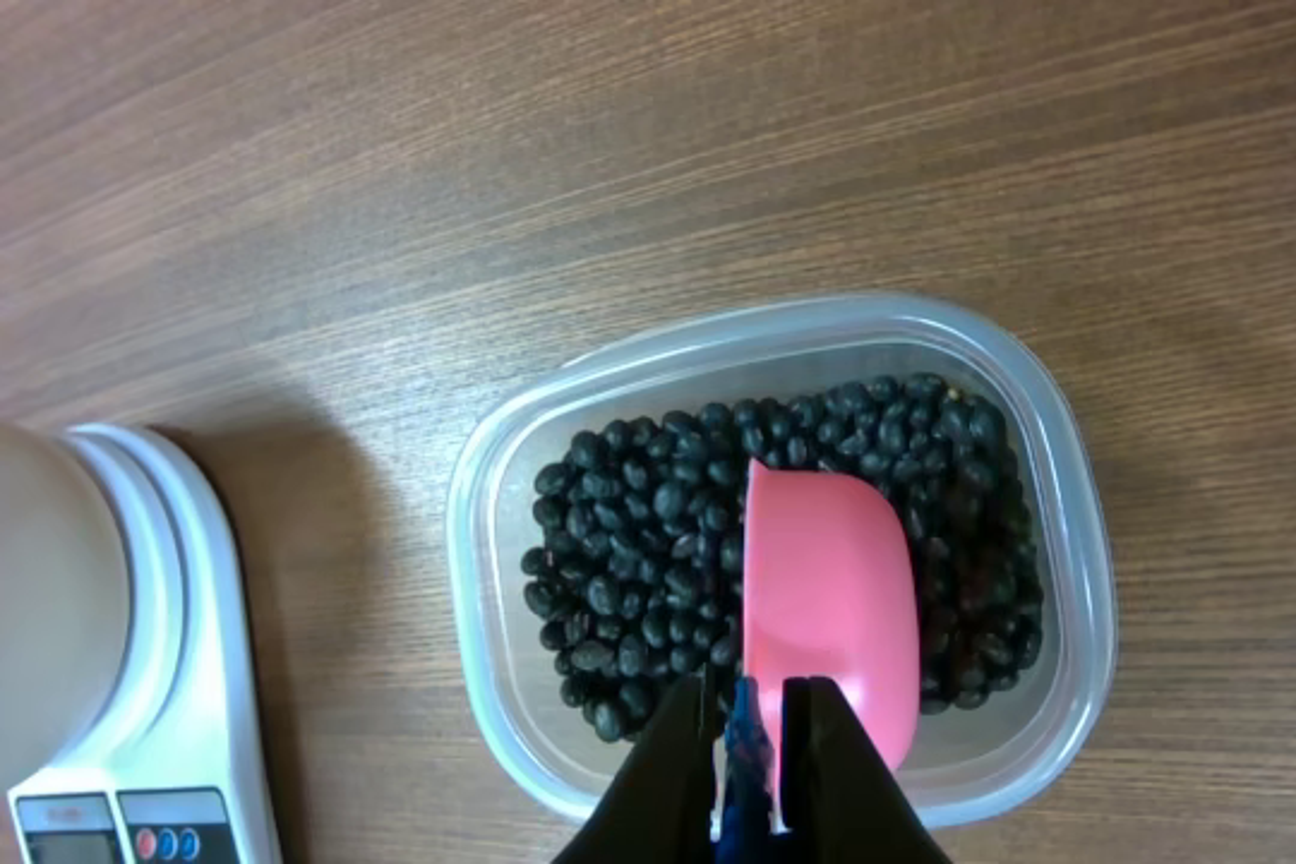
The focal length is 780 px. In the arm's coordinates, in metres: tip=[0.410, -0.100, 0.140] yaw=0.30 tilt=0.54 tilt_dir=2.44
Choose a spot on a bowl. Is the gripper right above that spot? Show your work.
Bowl: pixel (781, 349)
Spot straight below the gripper: (898, 570)
Offset right in the picture ≈ -0.023 m
Offset up in the picture ≈ 0.055 m
Picture right, in the arm's axes = (cos(yaw), sin(yaw)) = (cos(0.30), sin(0.30)) = (0.955, 0.296)
Picture up, in the arm's axes = (-sin(yaw), cos(yaw)) = (-0.296, 0.955)
Move = offset right × picture right + offset up × picture up = -0.023 × (0.955, 0.296) + 0.055 × (-0.296, 0.955) = (-0.038, 0.046) m
Goal = tip + move = (0.410, -0.100) + (-0.038, 0.046) = (0.372, -0.054) m
Length of the move = √((-0.038)² + 0.046²) = 0.060 m
Lined up (within 0.02 m)? 0.060 ≥ 0.02, so no
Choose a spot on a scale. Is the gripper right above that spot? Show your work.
Scale: pixel (152, 793)
Spot straight below the gripper: (898, 570)
Offset right in the picture ≈ -0.315 m
Offset up in the picture ≈ -0.116 m
Picture right, in the arm's axes = (cos(yaw), sin(yaw)) = (cos(0.30), sin(0.30)) = (0.955, 0.296)
Picture up, in the arm's axes = (-sin(yaw), cos(yaw)) = (-0.296, 0.955)
Move = offset right × picture right + offset up × picture up = -0.315 × (0.955, 0.296) + (-0.116) × (-0.296, 0.955) = (-0.266, -0.204) m
Goal = tip + move = (0.410, -0.100) + (-0.266, -0.204) = (0.144, -0.304) m
Length of the move = √((-0.266)² + (-0.204)²) = 0.335 m
Lined up (within 0.02 m)? 0.335 ≥ 0.02, so no
